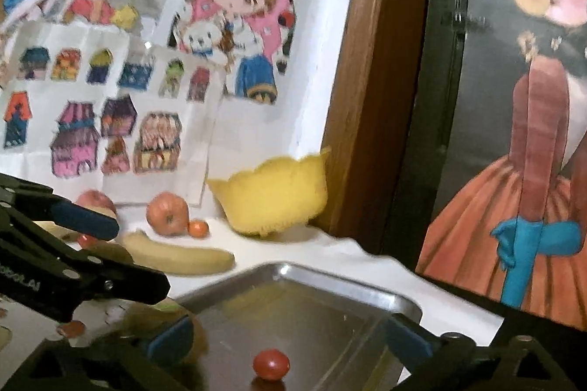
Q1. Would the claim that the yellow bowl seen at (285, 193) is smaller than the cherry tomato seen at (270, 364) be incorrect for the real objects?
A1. yes

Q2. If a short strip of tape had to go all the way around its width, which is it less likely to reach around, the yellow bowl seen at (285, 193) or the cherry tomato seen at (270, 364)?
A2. the yellow bowl

